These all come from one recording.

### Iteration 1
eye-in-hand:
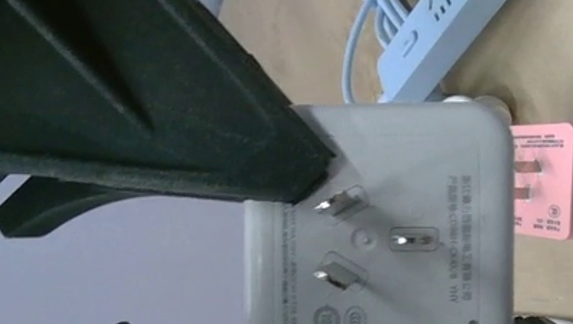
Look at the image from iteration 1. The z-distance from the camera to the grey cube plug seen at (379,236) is 12.2 centimetres.
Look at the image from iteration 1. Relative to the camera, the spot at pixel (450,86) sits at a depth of 47.1 centimetres.

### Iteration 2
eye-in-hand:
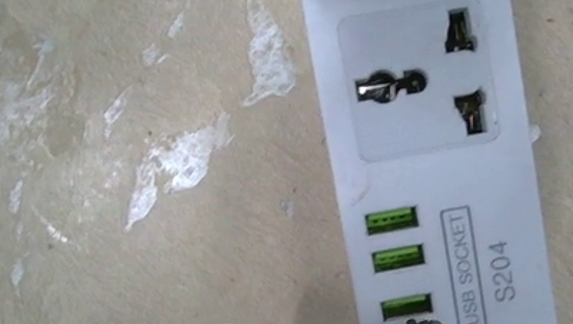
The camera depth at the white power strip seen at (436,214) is 14.3 centimetres.
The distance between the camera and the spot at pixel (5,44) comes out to 18.8 centimetres.
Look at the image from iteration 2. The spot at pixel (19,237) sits 18.8 centimetres from the camera.
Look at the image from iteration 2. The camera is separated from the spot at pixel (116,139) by 18.4 centimetres.

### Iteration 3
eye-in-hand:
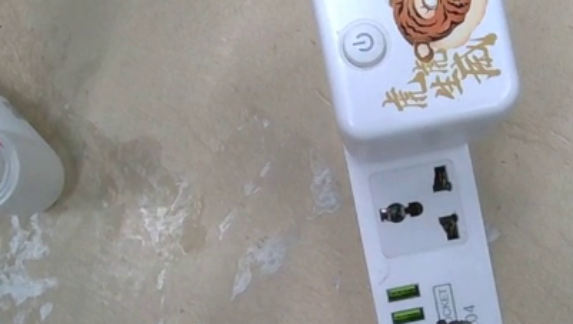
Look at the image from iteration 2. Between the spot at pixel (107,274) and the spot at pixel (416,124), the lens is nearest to the spot at pixel (416,124).

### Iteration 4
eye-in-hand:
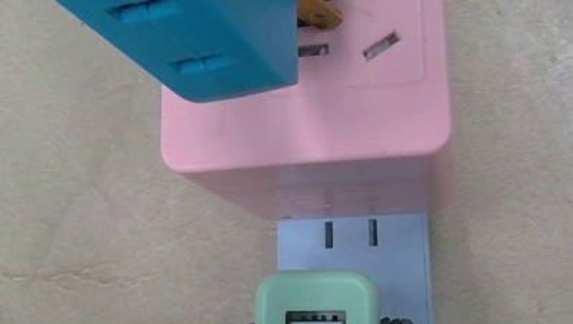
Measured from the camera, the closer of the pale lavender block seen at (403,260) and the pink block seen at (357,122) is the pink block.

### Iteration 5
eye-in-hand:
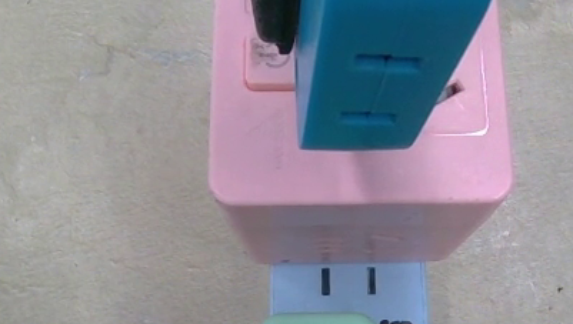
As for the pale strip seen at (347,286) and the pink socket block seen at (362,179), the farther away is the pale strip.
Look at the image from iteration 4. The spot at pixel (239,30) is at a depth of 7.9 centimetres.

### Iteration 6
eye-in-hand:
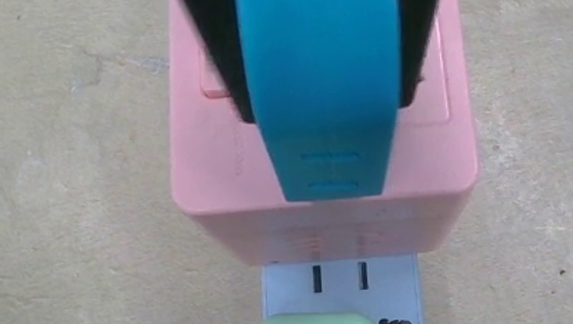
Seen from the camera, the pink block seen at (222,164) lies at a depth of 11.9 centimetres.
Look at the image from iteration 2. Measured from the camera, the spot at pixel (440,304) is 14.3 centimetres away.
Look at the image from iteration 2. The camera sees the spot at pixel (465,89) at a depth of 14.3 centimetres.
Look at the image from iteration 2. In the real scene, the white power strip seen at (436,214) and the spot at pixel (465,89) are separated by 3.0 centimetres, point to point.
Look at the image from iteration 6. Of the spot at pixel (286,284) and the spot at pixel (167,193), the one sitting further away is the spot at pixel (167,193).
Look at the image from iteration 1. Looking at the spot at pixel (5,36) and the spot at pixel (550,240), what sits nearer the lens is the spot at pixel (5,36).
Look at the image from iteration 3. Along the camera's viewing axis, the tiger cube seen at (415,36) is 18.3 centimetres out.
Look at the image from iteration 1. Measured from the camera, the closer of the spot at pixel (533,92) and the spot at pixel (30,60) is the spot at pixel (30,60).
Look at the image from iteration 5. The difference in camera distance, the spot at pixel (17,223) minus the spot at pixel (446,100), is 8.7 centimetres.
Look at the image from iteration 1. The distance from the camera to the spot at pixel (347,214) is 12.3 centimetres.
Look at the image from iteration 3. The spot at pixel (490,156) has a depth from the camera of 26.5 centimetres.
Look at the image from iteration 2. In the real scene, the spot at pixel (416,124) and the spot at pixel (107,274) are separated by 10.1 centimetres, point to point.
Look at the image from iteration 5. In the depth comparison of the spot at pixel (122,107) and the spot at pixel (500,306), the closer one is the spot at pixel (500,306).
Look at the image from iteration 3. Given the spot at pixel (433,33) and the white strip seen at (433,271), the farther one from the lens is the white strip seen at (433,271).
